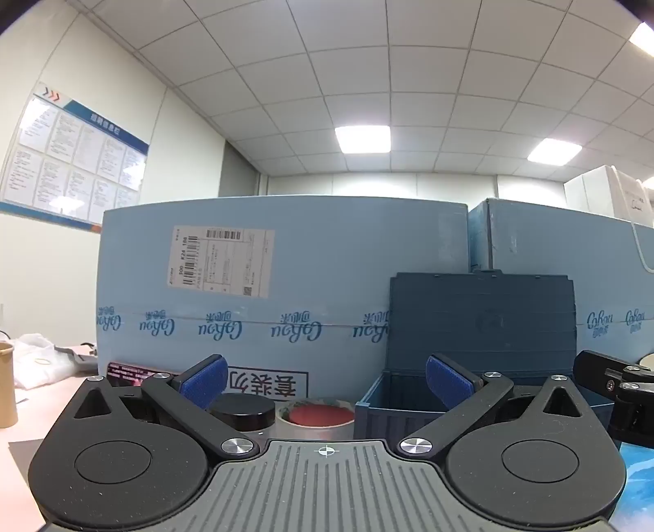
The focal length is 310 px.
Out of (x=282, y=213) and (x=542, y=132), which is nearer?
(x=282, y=213)

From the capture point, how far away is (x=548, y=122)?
7.163 ft

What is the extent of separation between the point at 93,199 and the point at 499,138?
150.43 inches

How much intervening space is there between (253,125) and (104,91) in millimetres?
1738

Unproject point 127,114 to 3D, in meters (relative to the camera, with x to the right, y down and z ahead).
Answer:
(-1.494, -1.255, 1.660)

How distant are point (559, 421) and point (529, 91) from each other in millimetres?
2975

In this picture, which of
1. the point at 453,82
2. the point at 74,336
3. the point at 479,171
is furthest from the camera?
the point at 479,171

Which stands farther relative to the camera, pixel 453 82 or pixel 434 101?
pixel 434 101

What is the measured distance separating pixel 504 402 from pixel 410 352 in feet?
0.61

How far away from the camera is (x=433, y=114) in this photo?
8.336ft

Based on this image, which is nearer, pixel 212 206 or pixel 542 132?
pixel 212 206

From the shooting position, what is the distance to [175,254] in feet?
1.08

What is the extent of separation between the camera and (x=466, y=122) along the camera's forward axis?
8.441 feet

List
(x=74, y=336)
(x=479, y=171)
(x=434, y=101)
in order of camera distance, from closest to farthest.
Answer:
(x=74, y=336), (x=434, y=101), (x=479, y=171)

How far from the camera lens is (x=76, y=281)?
143.6 cm

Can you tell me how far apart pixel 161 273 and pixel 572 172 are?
4790 millimetres

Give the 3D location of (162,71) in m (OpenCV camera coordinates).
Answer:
(-1.364, -1.749, 1.799)

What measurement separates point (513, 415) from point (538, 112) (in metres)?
3.27

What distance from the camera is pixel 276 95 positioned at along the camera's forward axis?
2.37 m

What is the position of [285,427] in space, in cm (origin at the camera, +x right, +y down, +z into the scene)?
(-3.6, 12.1, 23.5)

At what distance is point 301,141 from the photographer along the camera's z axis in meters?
3.31

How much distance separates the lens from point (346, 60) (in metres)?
1.89

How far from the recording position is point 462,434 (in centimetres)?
6.6
